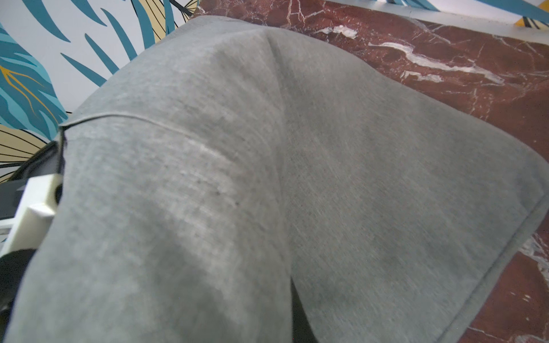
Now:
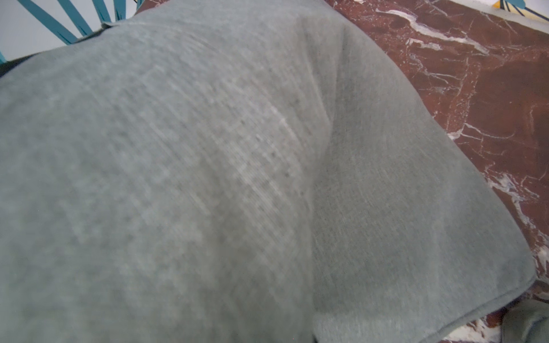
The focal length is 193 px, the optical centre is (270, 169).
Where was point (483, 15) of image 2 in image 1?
[496, 39]
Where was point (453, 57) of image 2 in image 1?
[457, 89]
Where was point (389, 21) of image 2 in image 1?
[382, 55]
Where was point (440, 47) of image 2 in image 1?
[441, 79]
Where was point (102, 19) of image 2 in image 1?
hidden
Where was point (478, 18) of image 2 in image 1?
[490, 42]
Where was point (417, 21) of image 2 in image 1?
[414, 52]
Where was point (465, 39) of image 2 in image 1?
[472, 67]
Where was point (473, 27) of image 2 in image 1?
[483, 54]
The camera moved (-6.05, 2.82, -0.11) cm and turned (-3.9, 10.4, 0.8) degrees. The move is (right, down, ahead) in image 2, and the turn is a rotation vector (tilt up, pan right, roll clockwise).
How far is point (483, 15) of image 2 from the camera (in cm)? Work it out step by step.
Same point in image 1: (496, 39)
Lens distortion: small, but non-square pixels can throw off triangulation
Depth by eye: about 22.6 cm
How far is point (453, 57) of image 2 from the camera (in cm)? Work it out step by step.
Same point in image 1: (457, 89)
Lens distortion: small, but non-square pixels can throw off triangulation
Depth by eye: about 22.2 cm
